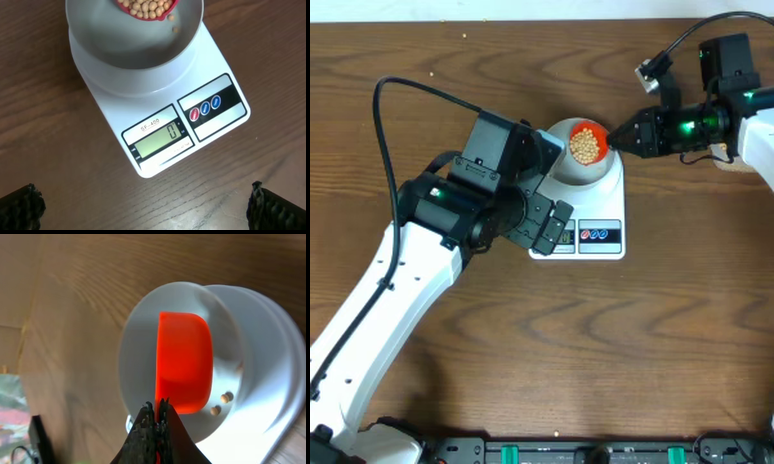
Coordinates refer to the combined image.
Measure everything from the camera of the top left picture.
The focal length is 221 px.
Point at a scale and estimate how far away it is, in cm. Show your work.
Pixel: (195, 129)
Endpoints: (101, 109), (216, 44)
Size in pixels = sqrt((216 - 101)**2 + (109 - 44)**2) = 132 px
Actual size ~ 15.2 cm
Depth = focal length * actual size / size in pixels = 221 * 15.2 / 132 = 25.4 cm
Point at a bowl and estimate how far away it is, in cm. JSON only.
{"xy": [131, 55], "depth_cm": 22.8}
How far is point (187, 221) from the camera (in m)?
0.266
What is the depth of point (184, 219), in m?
0.266
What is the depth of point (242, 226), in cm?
26.8
